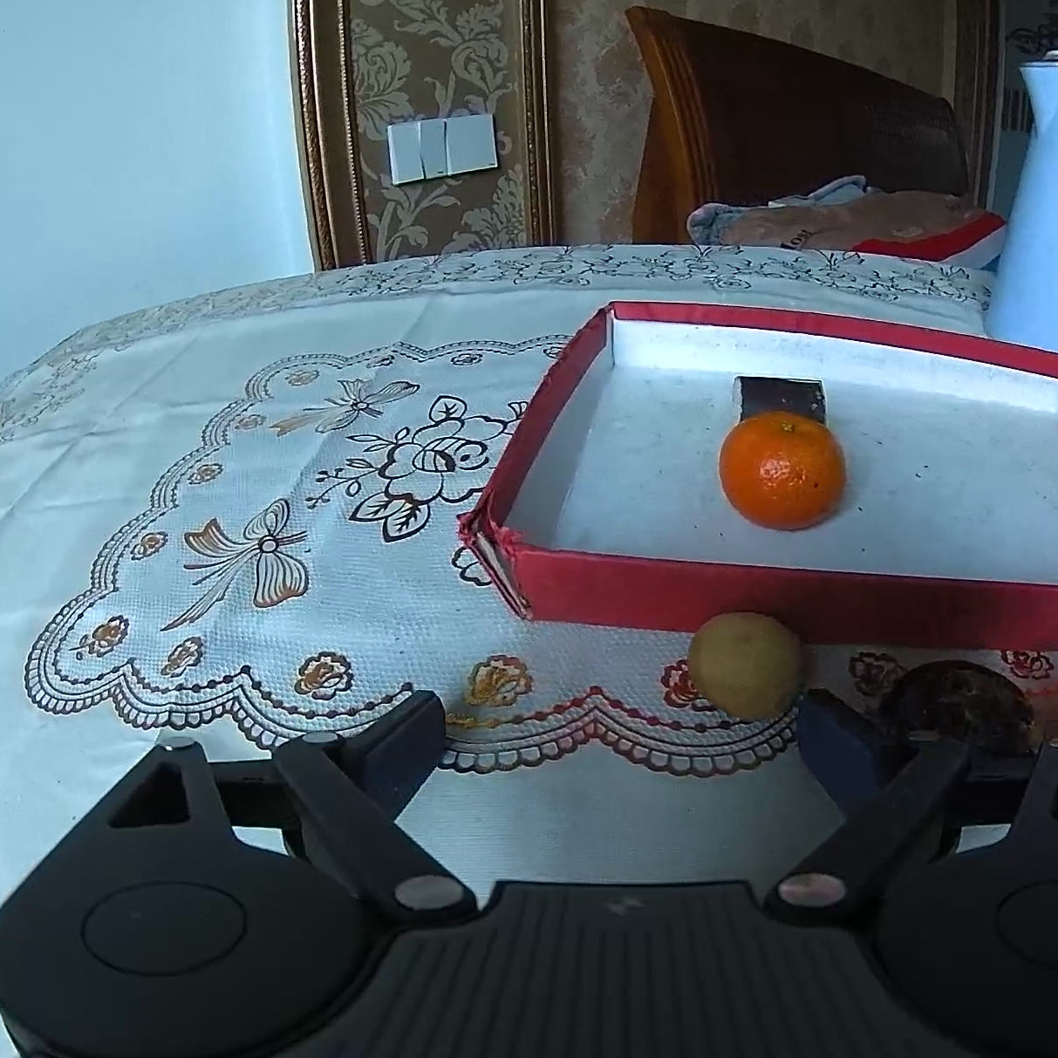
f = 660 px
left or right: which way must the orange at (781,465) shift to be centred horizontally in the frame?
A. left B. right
A. left
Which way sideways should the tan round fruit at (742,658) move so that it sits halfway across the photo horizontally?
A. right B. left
B. left
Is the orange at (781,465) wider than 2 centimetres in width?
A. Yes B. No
A. Yes
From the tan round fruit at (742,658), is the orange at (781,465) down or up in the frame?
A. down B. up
B. up
